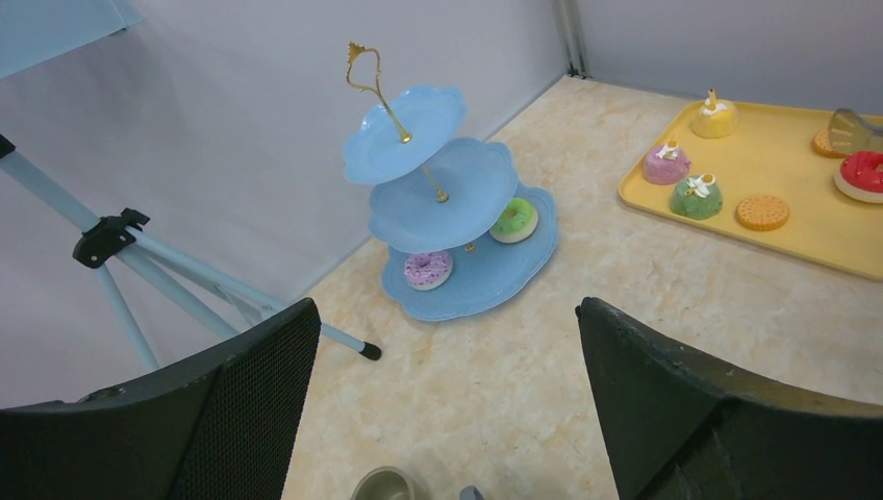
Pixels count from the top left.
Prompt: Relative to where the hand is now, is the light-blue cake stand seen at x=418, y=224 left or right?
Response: Left, as far as I can tell.

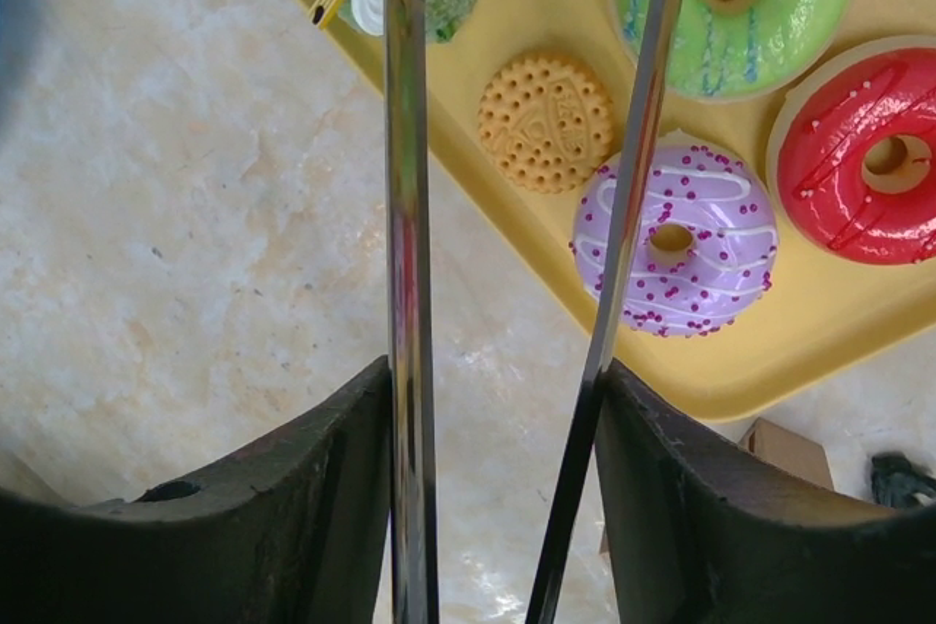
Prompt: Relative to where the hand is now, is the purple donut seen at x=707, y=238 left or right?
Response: Right, as far as I can tell.

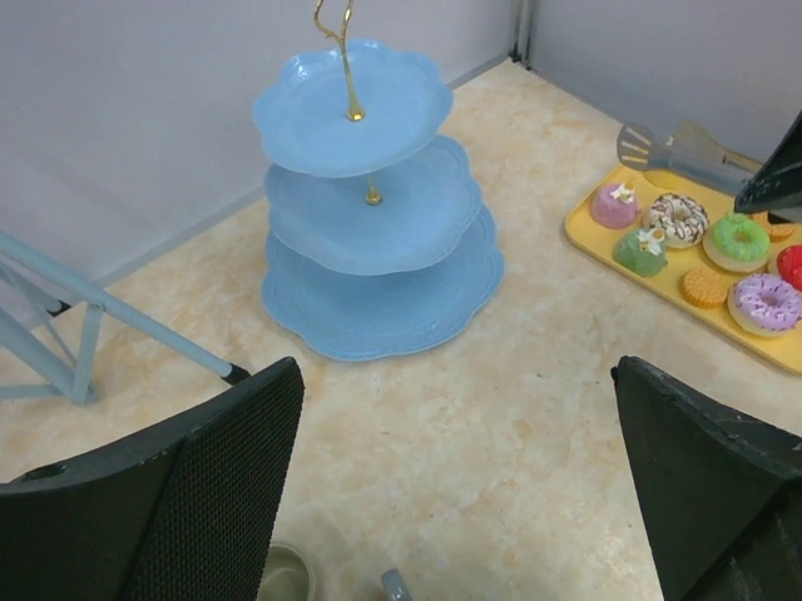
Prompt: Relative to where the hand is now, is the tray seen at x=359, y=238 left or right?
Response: Left, as far as I can tell.

